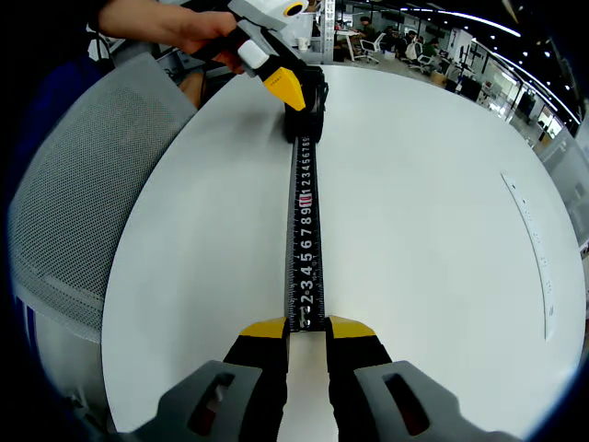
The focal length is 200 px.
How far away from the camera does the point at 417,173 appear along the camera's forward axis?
0.623 feet

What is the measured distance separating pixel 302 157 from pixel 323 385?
0.198m

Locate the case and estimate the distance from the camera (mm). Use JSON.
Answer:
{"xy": [306, 115], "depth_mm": 191}

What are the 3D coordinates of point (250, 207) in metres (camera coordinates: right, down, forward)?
(-0.047, -0.016, 0.173)

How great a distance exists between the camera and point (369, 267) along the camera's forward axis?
141 millimetres

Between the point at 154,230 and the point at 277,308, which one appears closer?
the point at 277,308

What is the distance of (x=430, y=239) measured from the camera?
0.149 m

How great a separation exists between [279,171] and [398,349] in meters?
0.193

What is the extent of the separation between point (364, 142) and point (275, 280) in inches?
7.47

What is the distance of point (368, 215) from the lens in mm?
165

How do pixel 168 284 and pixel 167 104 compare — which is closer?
pixel 168 284

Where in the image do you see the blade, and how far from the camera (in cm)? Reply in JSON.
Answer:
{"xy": [306, 229], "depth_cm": 14.3}

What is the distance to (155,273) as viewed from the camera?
141 mm

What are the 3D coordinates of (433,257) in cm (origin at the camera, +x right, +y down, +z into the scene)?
(11.5, 2.8, 14.1)

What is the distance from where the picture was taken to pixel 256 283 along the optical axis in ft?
0.454

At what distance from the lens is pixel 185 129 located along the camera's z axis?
0.265m

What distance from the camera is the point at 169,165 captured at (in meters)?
0.216

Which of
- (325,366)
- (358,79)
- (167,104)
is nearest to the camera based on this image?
(325,366)

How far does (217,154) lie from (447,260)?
0.277 meters
